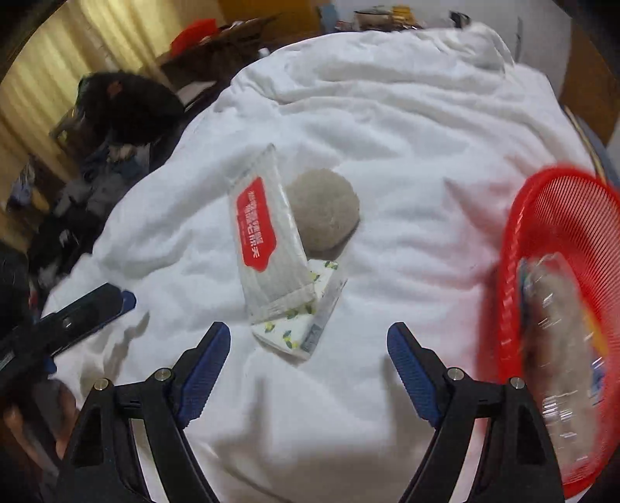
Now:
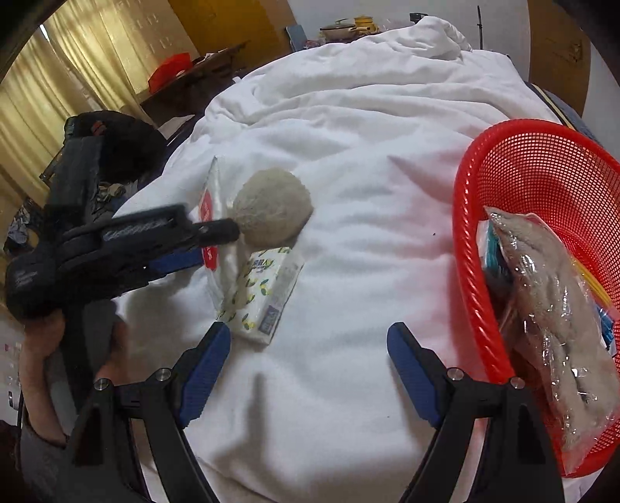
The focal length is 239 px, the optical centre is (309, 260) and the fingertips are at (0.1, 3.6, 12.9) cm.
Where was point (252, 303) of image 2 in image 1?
[296, 320]
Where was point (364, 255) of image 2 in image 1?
[411, 282]
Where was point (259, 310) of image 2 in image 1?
[304, 329]
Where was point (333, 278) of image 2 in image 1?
[377, 301]
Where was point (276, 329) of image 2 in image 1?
[316, 346]
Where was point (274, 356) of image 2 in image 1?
[310, 372]
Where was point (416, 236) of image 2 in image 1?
[460, 268]
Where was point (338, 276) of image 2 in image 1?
[383, 299]
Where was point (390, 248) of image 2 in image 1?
[436, 278]
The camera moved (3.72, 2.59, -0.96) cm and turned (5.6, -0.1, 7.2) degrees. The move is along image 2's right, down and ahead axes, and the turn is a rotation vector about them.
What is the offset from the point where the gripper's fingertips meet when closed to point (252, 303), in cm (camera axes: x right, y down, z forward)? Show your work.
Match in image 1: (296, 320)
Lens distortion: small
With the camera's turn undone = (296, 320) rotated by (-5.6, 0.1, -7.2) degrees = (305, 347)
Disparity in x = 305 - 252 = 53 px
Pixels from centre = 305 - 309 = -4 px
Depth = (focal length * move right - pixels from centre * move ahead) / disparity = (239 * 3.72 - (-4) * (-0.96)) / 53 = (889.08 - 3.84) / 53 = 885.24 / 53 = 16.7 cm
Right of the camera ≈ -4.1 cm
Down from the camera ≈ 3.1 cm
From the fingertips = (right, down, depth) - fingertips = (-4.1, 3.1, 16.7) - (0.1, 3.6, 12.9) = (-4.2, -0.5, 3.8) cm
Between the fingers? no
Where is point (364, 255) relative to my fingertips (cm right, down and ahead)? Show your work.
Match in image 1: (411, 282)
Lens distortion: too large to triangulate
Estimated depth ≈ 16.9 cm
Right of the camera = (x - centre x) * depth / focal length = (364 - 309) * 16.9 / 239 = 3.9 cm
Down from the camera = (y - centre y) * depth / focal length = (255 - 260) * 16.9 / 239 = -0.4 cm
From the fingertips = (right, down, depth) - fingertips = (3.9, -0.4, 16.9) - (0.1, 3.6, 12.9) = (3.8, -4.0, 4.0) cm
Between the fingers? no
